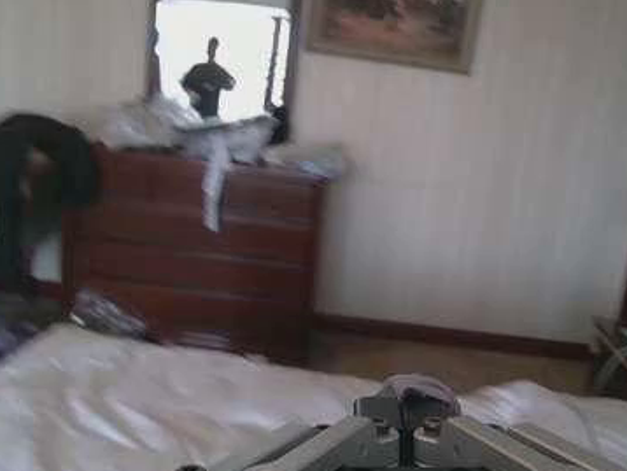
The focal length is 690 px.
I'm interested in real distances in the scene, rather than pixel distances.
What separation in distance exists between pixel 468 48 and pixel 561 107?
54.5 cm

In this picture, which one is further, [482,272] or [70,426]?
[482,272]

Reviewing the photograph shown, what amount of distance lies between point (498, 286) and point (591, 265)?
48.9cm

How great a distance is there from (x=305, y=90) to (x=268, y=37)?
30.1 centimetres

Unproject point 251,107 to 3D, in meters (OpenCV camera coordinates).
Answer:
(-0.297, -0.621, 3.383)

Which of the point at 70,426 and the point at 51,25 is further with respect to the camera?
the point at 51,25

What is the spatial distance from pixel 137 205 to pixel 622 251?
7.861ft

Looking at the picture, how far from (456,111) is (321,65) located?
69.7cm

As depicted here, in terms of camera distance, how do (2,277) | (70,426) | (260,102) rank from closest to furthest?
(70,426)
(2,277)
(260,102)

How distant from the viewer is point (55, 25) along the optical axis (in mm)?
3431

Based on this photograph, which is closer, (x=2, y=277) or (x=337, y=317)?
(x=2, y=277)

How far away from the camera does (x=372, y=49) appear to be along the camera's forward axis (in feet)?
10.885

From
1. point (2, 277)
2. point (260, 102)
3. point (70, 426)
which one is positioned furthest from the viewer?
point (260, 102)

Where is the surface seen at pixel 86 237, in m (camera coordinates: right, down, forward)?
(-1.009, 0.010, 3.143)

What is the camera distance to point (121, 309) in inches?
125.81

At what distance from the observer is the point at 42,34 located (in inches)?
135.59

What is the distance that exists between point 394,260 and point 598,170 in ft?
3.665

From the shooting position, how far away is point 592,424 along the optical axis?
135.5 centimetres

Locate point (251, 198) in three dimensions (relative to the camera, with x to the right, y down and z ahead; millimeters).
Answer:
(-266, -159, 3035)

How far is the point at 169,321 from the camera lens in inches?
125.52

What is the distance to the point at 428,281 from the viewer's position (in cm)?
355.4

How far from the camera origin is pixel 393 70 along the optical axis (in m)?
3.341

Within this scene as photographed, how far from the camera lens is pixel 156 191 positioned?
120.57 inches
